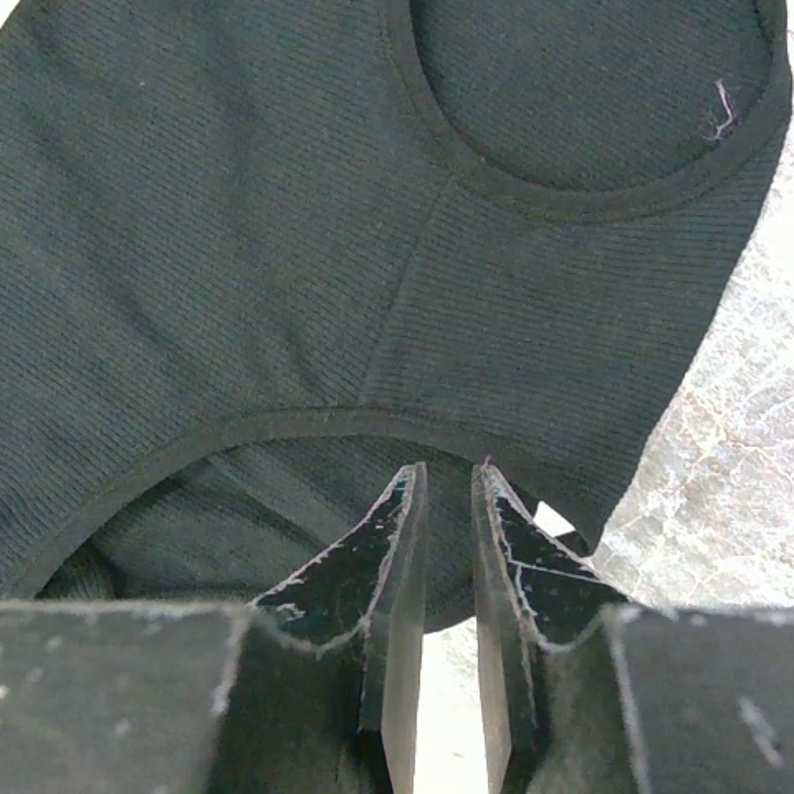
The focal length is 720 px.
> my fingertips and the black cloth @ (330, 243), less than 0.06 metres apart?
No
